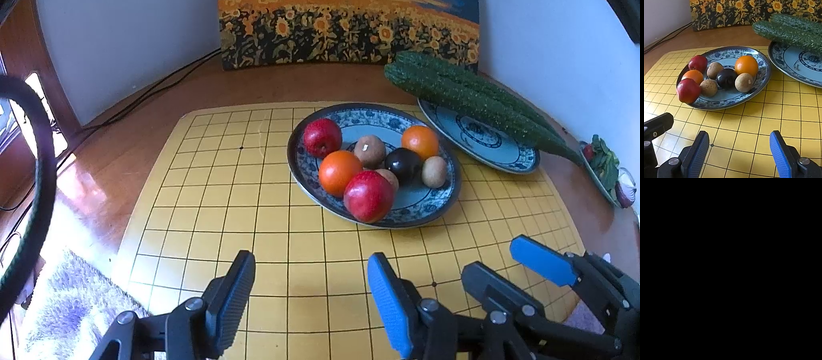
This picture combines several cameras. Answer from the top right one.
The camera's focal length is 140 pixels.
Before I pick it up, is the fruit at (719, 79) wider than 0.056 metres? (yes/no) no
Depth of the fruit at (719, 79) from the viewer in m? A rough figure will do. about 0.19 metres
